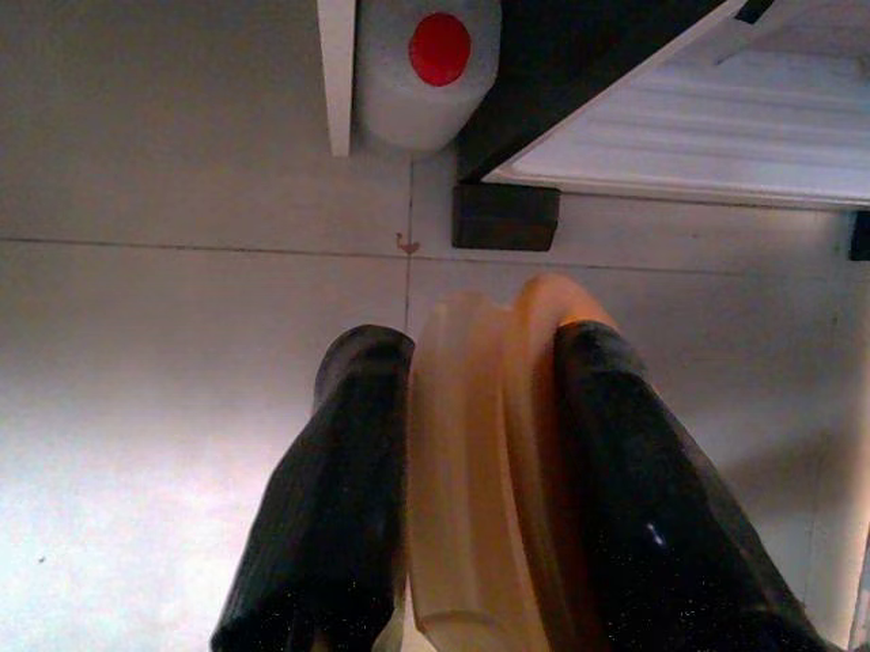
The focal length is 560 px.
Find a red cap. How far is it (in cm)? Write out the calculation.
Pixel: (438, 48)
Edges: (412, 38), (468, 61)
Size in pixels = √((468 - 412)² + (61 - 38)²) = 61 px
Physical size ≈ 4.2 cm
Distance = focal length × physical size / size in pixels = 560 × 4.2 / 61 = 38.6 cm
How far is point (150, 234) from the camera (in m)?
0.560
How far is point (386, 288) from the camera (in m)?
0.600
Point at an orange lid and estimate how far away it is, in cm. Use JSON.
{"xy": [498, 474], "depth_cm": 6.9}
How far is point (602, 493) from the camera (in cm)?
6.0
